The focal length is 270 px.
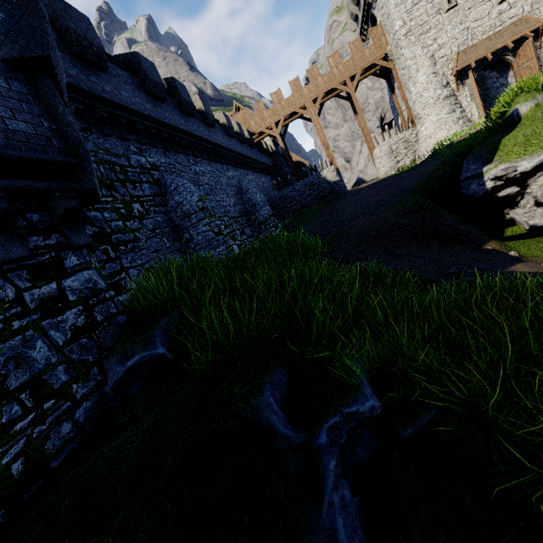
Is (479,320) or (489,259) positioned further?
(489,259)

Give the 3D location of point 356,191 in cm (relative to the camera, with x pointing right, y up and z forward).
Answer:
(733, 689, 2334)

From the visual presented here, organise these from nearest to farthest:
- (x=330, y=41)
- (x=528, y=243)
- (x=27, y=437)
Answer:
(x=27, y=437), (x=528, y=243), (x=330, y=41)

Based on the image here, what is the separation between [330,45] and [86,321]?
67506 mm

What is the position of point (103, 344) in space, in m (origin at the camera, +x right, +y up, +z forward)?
(-2.66, -1.15, 4.29)

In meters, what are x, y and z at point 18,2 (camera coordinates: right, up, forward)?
(-3.81, 4.05, 4.08)

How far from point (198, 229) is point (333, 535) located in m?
11.5

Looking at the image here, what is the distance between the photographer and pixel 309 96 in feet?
87.2

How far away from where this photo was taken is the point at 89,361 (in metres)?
4.01

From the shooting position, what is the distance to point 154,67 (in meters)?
13.8

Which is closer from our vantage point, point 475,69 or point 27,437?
point 27,437

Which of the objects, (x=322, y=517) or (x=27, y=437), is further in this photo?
(x=27, y=437)

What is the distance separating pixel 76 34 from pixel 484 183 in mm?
16449

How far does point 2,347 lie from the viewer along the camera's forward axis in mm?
3199

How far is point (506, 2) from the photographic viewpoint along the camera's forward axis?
1945 cm

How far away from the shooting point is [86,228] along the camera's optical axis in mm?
8039

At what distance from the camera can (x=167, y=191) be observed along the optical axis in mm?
12211

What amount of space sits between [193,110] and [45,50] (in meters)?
14.3

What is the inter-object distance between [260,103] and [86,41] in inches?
822

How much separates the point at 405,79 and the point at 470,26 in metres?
4.90

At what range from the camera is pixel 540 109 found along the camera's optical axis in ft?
37.0

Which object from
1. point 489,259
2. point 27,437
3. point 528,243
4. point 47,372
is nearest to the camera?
point 27,437

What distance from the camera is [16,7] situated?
4.07m
